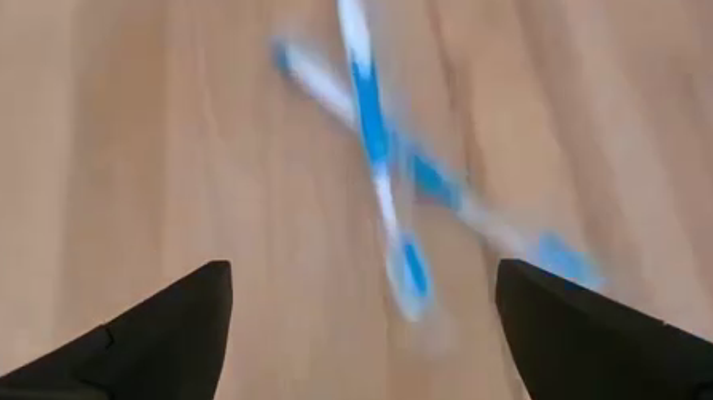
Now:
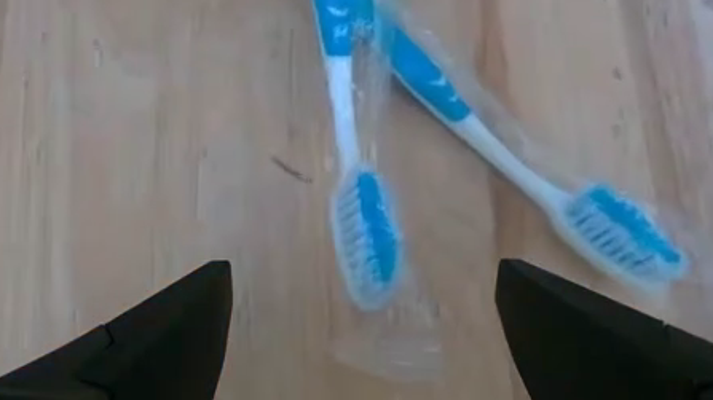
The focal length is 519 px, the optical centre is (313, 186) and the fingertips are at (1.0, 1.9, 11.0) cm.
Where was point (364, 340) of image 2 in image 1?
[411, 340]
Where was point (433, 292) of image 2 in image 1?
[452, 311]
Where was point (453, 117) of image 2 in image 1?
[456, 208]
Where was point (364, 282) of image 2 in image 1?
[410, 303]
